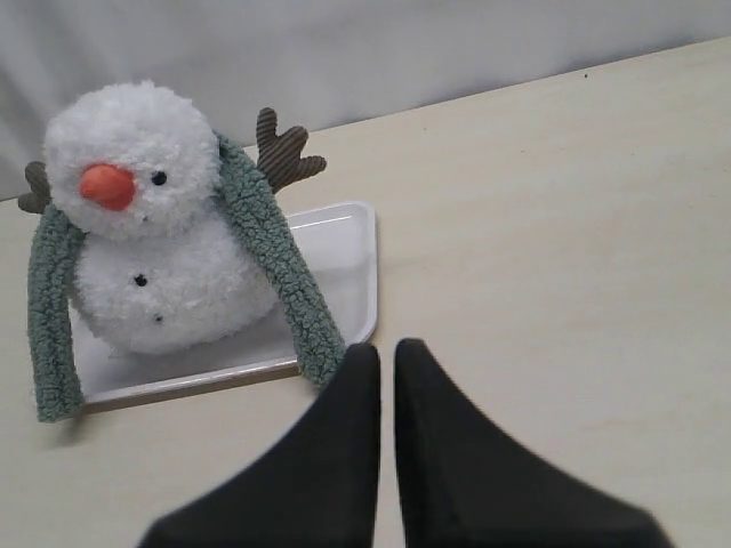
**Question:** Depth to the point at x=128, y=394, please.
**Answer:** 15.4 inches from the camera.

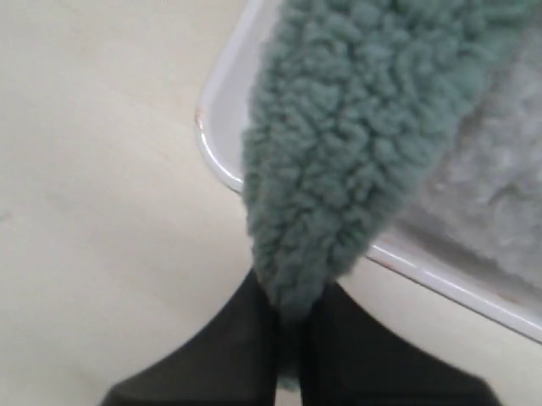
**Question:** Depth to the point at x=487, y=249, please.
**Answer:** 4.2 inches from the camera.

